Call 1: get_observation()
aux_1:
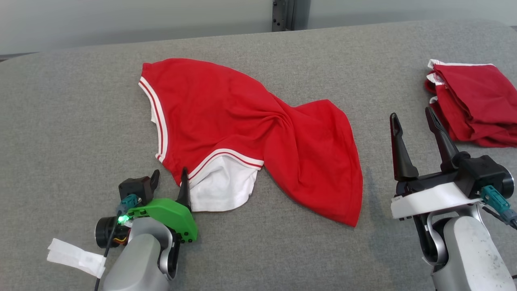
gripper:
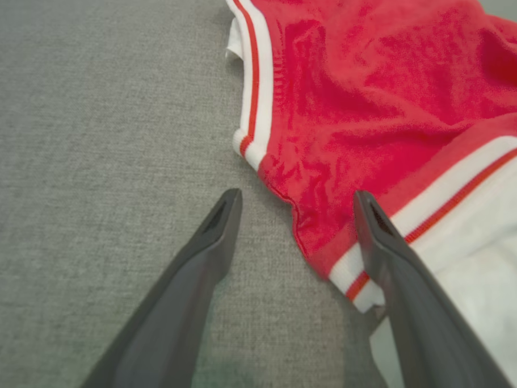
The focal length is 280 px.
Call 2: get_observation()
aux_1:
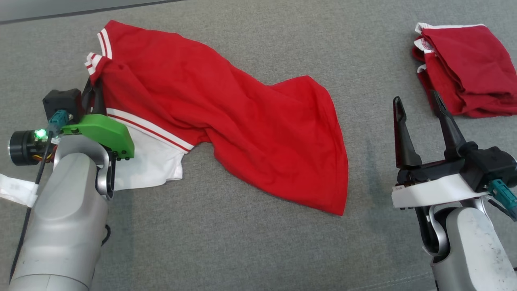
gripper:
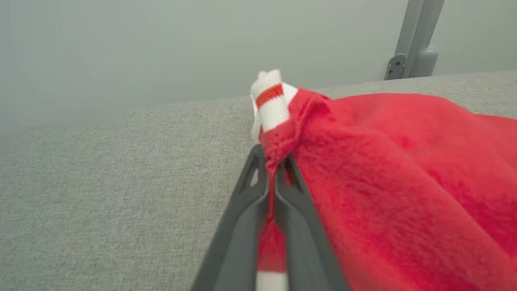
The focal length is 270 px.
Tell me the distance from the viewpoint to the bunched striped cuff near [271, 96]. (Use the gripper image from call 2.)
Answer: About 5 inches.
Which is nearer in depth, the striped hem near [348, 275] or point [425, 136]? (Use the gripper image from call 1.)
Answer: The striped hem near [348, 275].
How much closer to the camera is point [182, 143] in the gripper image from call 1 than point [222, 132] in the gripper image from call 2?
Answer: 4 inches.
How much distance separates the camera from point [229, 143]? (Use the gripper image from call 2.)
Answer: About 8 inches.
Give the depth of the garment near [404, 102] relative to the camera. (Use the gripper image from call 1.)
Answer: About 5 inches.
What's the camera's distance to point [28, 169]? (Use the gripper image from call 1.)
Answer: About 5 inches.
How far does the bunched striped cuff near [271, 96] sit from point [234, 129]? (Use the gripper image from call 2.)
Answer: About 4 inches.
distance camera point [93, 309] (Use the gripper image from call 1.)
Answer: About 4 inches.
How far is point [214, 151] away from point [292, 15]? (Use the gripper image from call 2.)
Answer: About 14 inches.
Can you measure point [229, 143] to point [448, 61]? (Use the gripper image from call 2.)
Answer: About 22 inches.
